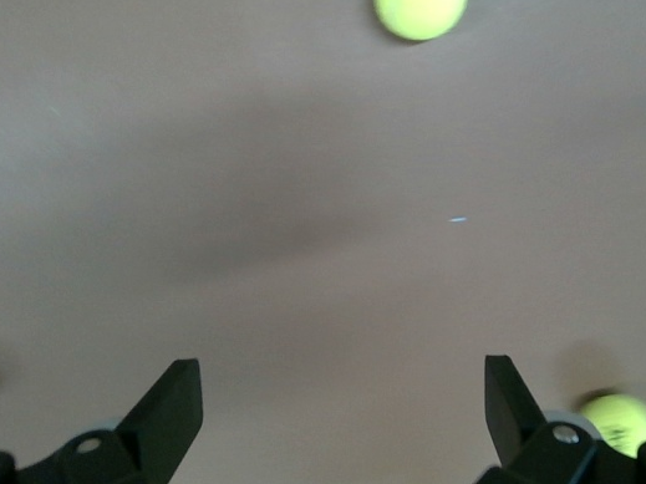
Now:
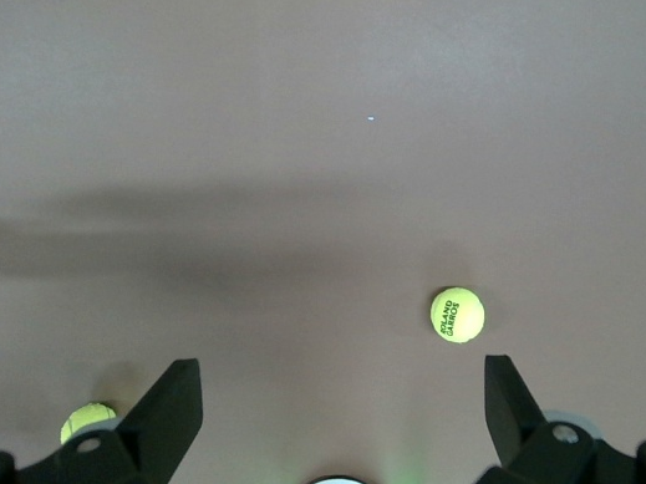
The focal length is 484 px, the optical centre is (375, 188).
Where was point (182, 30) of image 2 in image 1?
[177, 170]
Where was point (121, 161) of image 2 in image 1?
[145, 351]
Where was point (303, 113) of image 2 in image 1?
[366, 236]
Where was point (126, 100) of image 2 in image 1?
[128, 277]
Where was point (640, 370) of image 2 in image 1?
out of view
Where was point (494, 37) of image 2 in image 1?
[602, 73]
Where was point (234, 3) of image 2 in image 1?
[238, 116]
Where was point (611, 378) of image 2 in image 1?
out of view
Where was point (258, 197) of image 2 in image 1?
[333, 350]
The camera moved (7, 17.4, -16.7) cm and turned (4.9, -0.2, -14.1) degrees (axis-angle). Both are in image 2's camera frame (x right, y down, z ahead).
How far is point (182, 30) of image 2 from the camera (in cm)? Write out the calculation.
Same point in image 1: (177, 170)
Lens distortion: small
Corrected for the turn = (177, 170) rotated by (-4.9, 0.2, 14.1) degrees = (185, 164)
Disparity in y = 164 - 30 = 134 px
Pixels from centre = 164 - 188 = -24 px
Depth = (focal length * move down - pixels from centre * move ahead) / disparity = (484 * 17.4 - (-24) * (-16.7)) / 134 = (8421.6 - 400.8) / 134 = 8020.8 / 134 = 59.9 cm
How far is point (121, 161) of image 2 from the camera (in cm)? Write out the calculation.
Same point in image 1: (145, 351)
Lens distortion: small
Corrected for the turn = (145, 351) rotated by (-4.9, 0.2, 14.1) degrees = (102, 334)
Disparity in y = 334 - 161 = 173 px
Pixels from centre = 334 - 188 = 146 px
Depth = (focal length * move down - pixels from centre * move ahead) / disparity = (484 * 17.4 - 146 * (-16.7)) / 173 = (8421.6 - (-2438.2)) / 173 = 10859.8 / 173 = 62.8 cm
